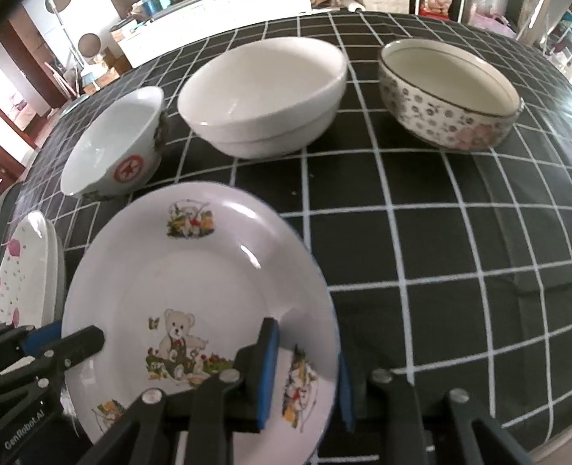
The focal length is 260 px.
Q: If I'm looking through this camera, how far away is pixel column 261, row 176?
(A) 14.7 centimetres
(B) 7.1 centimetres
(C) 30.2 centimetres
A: A
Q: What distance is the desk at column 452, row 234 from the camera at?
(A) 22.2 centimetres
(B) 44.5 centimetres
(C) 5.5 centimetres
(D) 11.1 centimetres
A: D
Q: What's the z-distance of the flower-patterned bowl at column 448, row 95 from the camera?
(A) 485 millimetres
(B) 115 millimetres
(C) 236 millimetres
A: B
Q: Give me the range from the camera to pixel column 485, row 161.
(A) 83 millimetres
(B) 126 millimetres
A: B
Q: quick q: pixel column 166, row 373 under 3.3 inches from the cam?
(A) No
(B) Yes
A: A
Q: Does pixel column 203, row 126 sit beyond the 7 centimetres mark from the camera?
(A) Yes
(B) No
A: A
